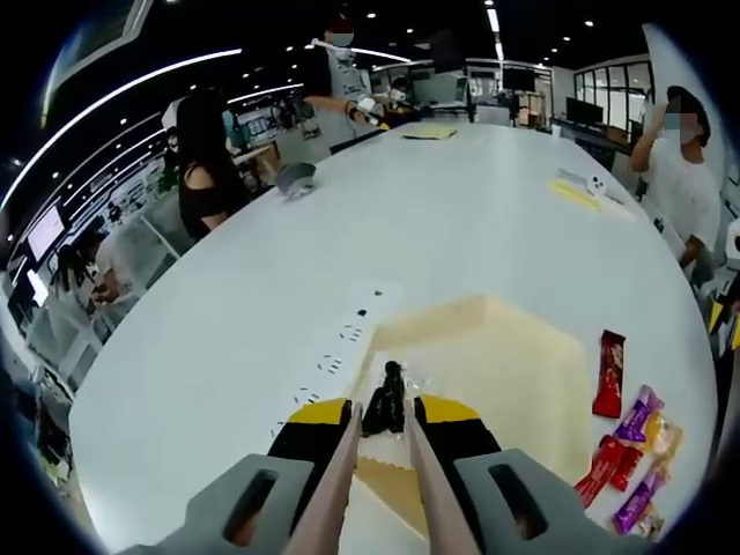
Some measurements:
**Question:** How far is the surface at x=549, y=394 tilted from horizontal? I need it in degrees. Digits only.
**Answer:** 4

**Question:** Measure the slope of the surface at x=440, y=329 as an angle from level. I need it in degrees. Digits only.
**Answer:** 40

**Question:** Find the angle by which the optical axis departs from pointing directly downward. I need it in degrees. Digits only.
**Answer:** 50

